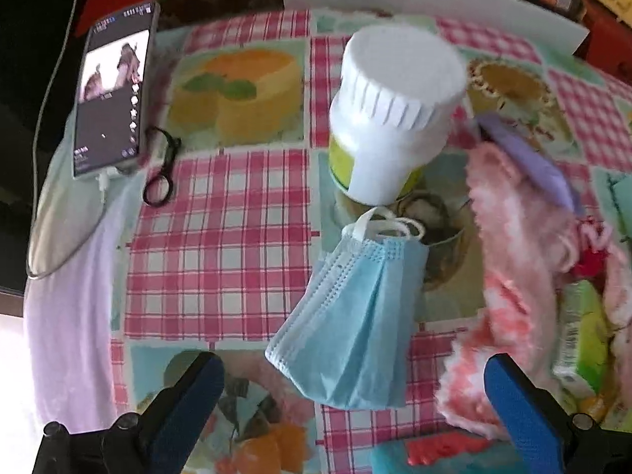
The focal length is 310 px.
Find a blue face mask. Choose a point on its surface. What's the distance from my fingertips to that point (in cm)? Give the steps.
Where the fingertips would meet: at (351, 348), depth ≈ 13.1 cm
Blue face mask: at (343, 345), depth ≈ 14.4 cm
Forward = object depth - fingertip depth = 14.4 - 13.1 = 1.3 cm
Right of the fingertips ≈ -0.4 cm
Down from the fingertips ≈ 0.2 cm
Distance = √(forward² + right² + down²) = √(1.3² + (-0.4)² + 0.2²) = 1.4 cm
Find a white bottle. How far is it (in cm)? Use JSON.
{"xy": [402, 87], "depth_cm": 9.4}
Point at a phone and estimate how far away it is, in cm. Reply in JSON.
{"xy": [107, 140], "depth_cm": 17.0}
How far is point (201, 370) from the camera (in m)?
0.088
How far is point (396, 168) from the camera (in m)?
0.137
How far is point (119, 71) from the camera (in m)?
0.160
